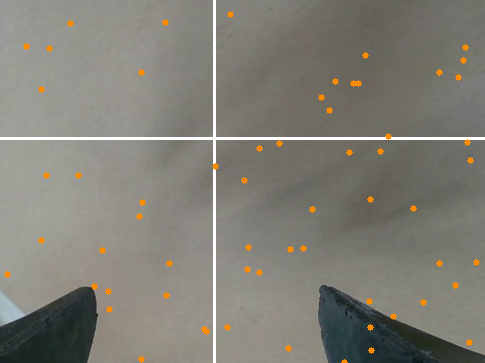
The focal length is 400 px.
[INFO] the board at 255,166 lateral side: right
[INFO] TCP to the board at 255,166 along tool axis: 1.8 in
